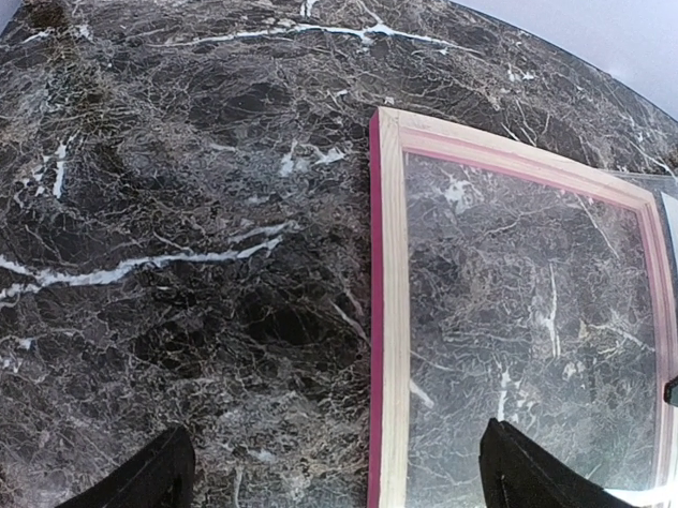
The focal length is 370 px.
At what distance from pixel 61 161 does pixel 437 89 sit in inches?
11.02

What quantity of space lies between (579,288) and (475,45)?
0.805 feet

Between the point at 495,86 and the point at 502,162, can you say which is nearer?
the point at 502,162

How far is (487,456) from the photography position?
8.8 centimetres

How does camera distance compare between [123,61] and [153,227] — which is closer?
[153,227]

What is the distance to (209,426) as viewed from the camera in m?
0.169

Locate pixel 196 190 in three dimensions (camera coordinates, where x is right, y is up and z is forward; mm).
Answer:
(-82, 37, 201)

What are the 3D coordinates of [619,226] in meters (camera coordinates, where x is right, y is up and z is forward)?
(0.279, 0.027, 0.292)

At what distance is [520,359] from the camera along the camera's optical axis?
223mm

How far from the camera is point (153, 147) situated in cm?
20.1

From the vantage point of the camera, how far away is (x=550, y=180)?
26.7 cm

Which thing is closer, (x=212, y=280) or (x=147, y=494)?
(x=147, y=494)

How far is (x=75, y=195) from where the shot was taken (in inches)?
7.13

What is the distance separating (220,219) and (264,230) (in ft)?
0.085

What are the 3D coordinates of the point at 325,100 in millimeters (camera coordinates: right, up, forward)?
(-9, 106, 240)

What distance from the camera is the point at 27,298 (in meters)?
0.158

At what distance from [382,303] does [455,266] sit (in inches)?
2.61

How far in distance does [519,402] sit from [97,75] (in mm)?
374

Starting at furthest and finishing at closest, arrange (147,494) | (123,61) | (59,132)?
(123,61) → (59,132) → (147,494)

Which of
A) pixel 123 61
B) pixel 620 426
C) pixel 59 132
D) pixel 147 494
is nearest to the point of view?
pixel 147 494

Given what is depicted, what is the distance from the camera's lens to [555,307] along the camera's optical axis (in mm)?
243

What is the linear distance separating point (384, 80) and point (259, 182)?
0.131 meters

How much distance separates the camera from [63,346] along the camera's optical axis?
158 mm
